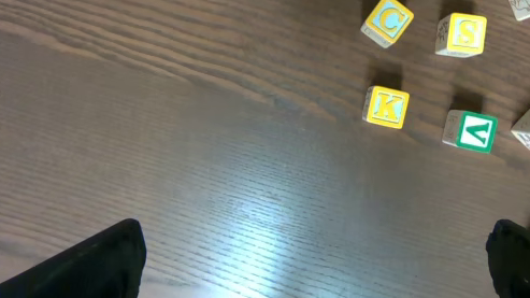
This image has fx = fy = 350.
If you stood in front of the camera facing into its lens, which hand would be on the side of the yellowish cube at (388, 20): right or left?
A) left
B) right
A
If you kept only the pixel columns with index above width / 2, would the yellowish cube at (388, 20) still be visible?
A) no
B) yes
B
